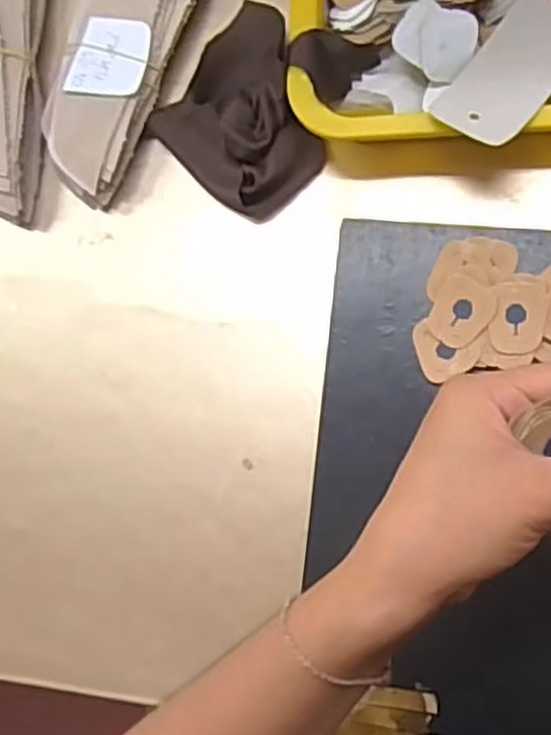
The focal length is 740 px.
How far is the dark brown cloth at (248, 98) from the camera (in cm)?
46.8
